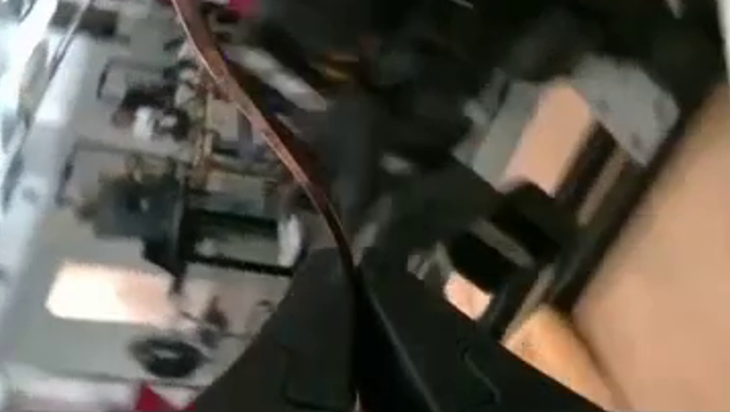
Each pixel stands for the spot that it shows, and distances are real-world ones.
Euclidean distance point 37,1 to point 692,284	4.60 m
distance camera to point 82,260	4.09 m
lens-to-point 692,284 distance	0.47 m
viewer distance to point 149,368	3.84 m
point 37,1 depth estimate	4.13 m
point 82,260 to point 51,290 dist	0.26 m
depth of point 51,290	3.99 m
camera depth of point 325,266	0.09 m
